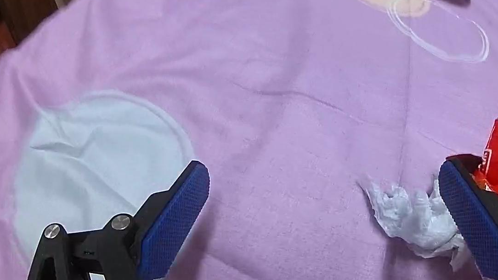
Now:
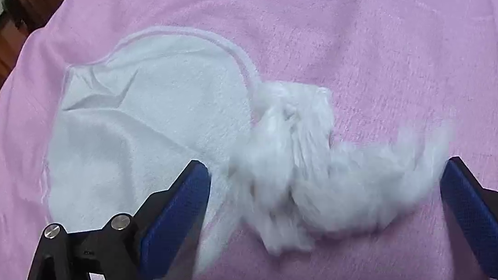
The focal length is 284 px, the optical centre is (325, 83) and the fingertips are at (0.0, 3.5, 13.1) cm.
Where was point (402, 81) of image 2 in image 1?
[309, 178]
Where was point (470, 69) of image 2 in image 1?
[372, 170]
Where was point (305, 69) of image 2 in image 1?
[231, 158]
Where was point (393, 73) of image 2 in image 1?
[302, 171]
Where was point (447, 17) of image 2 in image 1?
[363, 122]
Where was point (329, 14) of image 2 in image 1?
[259, 110]
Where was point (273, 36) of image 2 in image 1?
[210, 123]
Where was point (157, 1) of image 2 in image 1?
[119, 62]
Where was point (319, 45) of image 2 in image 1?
[246, 138]
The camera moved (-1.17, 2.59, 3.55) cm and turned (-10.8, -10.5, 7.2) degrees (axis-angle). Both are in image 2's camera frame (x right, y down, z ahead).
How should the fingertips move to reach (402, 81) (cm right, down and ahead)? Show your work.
Same point in image 1: (309, 178)
Lens distortion: too large to triangulate
Estimated depth ≈ 13.6 cm
Right of the camera = (x - centre x) · depth / focal length = (402 - 325) · 13.6 / 284 = 3.7 cm
Down from the camera = (y - centre y) · depth / focal length = (81 - 83) · 13.6 / 284 = -0.1 cm
Offset = (right, down, depth) - fingertips = (3.7, -0.1, 13.6) - (0.0, 3.5, 13.1) = (3.7, -3.6, 0.5) cm
Between the fingers? no
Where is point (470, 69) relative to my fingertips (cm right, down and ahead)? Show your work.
Same point in image 1: (372, 170)
Lens distortion: too large to triangulate
Estimated depth ≈ 14.0 cm
Right of the camera ≈ 7.9 cm
Down from the camera ≈ -0.8 cm
Offset = (right, down, depth) - fingertips = (7.9, -0.8, 14.0) - (0.0, 3.5, 13.1) = (7.9, -4.3, 0.9) cm
Between the fingers? no
